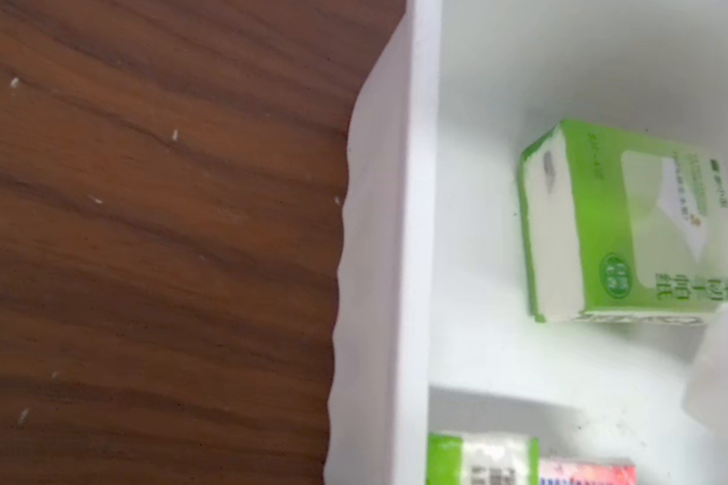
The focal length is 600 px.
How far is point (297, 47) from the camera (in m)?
0.17
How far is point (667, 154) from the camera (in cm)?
18.5
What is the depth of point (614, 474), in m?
0.15
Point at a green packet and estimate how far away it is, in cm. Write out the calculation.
Position in the image: (622, 197)
Edge pixels: (630, 319), (631, 132)
Apparent size = √((631 − 630)² + (319 − 132)²) = 187 px
True size ≈ 5.3 cm
Distance from the camera = focal length × true size / apparent size = 600 × 5.3 / 187 = 17.0 cm
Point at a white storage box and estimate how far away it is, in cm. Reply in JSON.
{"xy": [575, 11], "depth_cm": 17.3}
